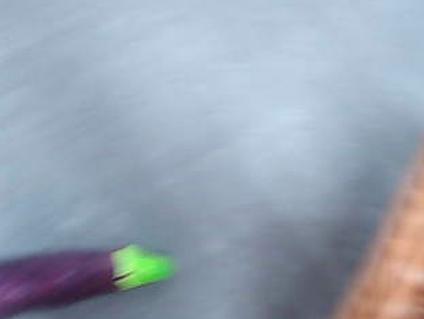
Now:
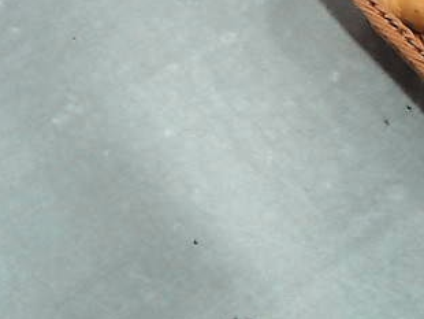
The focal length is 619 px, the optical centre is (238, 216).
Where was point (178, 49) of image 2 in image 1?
[229, 127]
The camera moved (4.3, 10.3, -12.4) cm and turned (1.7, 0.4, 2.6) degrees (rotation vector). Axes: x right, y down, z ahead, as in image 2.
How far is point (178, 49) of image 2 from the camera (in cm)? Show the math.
Same point in image 1: (229, 127)
Lens distortion: small
Corrected for the turn = (229, 127) rotated by (-1.7, -0.4, -2.6) degrees = (221, 146)
Disparity in y = 146 − 49 = 97 px
Pixels from centre = 146 − 216 = -70 px
Depth = (focal length × move down − pixels from centre × move ahead) ÷ disparity = (619 × 10.3 − (-70) × (-12.4)) ÷ 97 = (6375.7 − 868) ÷ 97 = 5507.7 ÷ 97 = 56.8 cm
